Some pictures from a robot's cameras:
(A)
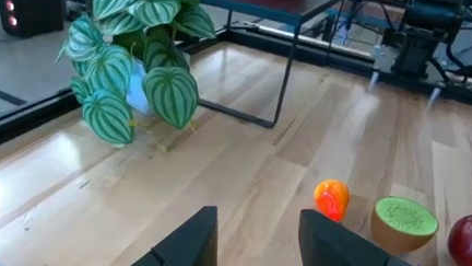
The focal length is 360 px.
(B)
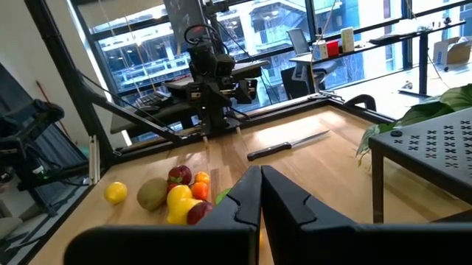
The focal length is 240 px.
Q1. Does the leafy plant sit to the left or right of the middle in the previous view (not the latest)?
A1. left

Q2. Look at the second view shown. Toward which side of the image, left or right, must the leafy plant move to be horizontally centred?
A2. left

